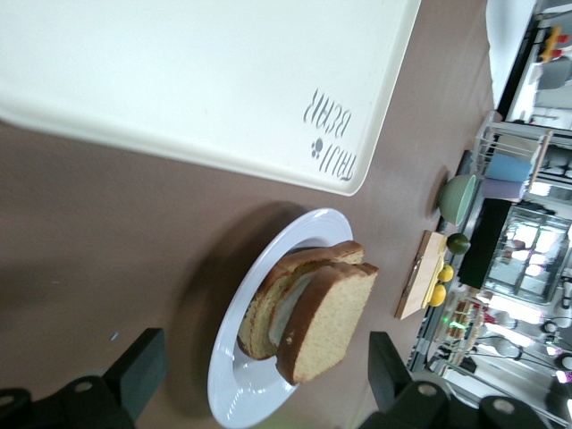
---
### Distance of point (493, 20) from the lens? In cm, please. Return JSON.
{"value_cm": 76.8}

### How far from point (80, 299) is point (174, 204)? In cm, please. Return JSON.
{"value_cm": 7.4}

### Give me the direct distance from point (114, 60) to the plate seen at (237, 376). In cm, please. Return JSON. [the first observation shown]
{"value_cm": 25.4}

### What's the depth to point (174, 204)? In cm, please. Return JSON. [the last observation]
{"value_cm": 21.9}

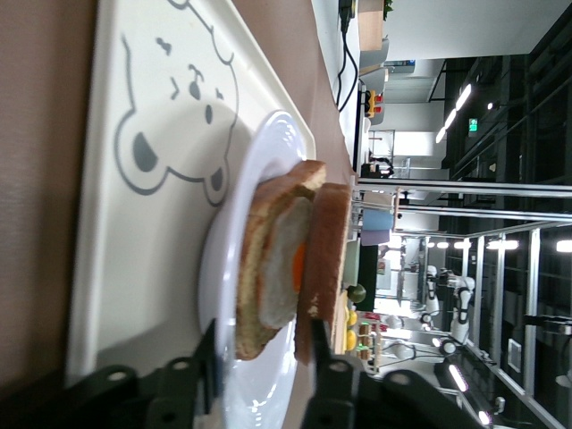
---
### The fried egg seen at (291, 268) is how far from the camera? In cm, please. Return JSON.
{"value_cm": 18.8}

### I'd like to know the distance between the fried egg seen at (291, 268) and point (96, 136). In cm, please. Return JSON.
{"value_cm": 11.2}

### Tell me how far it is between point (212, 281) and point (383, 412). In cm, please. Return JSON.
{"value_cm": 11.2}

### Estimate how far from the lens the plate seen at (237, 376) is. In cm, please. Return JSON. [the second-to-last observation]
{"value_cm": 29.8}

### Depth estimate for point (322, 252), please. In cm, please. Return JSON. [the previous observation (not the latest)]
{"value_cm": 33.5}

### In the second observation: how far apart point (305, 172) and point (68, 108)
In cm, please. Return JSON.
{"value_cm": 15.4}

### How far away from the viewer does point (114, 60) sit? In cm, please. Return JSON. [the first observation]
{"value_cm": 16.3}

